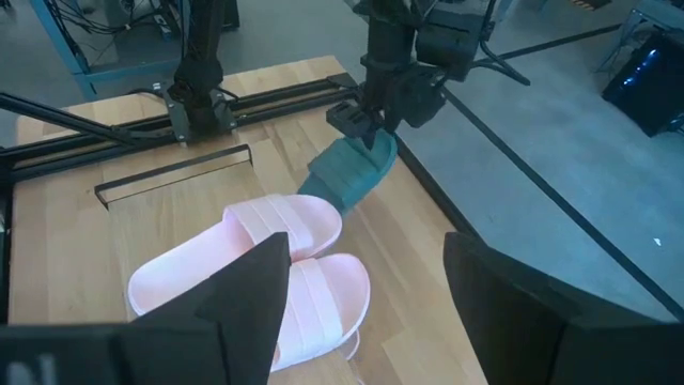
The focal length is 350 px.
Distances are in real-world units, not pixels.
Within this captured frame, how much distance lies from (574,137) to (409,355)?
2328 mm

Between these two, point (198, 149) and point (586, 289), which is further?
point (586, 289)

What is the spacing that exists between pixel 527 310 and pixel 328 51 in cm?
271.0

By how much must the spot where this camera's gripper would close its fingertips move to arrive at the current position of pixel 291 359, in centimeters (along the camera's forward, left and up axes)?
(23.2, 6.1, -14.8)

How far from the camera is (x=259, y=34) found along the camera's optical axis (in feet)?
8.531

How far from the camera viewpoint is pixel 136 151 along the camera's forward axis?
2.290 ft

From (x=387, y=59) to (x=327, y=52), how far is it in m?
2.283

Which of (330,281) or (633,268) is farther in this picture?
(633,268)

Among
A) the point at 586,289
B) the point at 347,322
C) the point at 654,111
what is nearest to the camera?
the point at 347,322

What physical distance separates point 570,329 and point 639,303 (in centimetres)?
205.2

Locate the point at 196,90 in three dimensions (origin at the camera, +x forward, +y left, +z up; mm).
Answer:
(658, 279, 190)

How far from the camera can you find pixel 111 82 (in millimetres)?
1893

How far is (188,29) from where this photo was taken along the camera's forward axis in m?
0.578

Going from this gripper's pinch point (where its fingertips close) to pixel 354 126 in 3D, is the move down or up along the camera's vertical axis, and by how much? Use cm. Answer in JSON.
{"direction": "up", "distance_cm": 10.2}

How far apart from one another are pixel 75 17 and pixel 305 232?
2.320m

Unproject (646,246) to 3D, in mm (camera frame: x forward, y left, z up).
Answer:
(1768, -1553, -286)

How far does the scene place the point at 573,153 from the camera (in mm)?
2167

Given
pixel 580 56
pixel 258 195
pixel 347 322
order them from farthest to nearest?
pixel 580 56 → pixel 258 195 → pixel 347 322

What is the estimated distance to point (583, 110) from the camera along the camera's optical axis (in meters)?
2.471

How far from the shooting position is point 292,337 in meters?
0.337

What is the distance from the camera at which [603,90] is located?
2629 mm

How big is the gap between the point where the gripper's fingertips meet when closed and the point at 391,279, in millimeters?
511

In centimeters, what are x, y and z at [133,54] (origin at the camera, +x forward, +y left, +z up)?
(189.4, 115.2, 74.9)

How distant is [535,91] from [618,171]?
810 mm

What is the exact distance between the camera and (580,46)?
3.068 metres

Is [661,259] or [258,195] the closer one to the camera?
[258,195]

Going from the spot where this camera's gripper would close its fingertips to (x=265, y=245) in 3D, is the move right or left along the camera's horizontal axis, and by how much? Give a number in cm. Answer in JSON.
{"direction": "left", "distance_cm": 3.1}
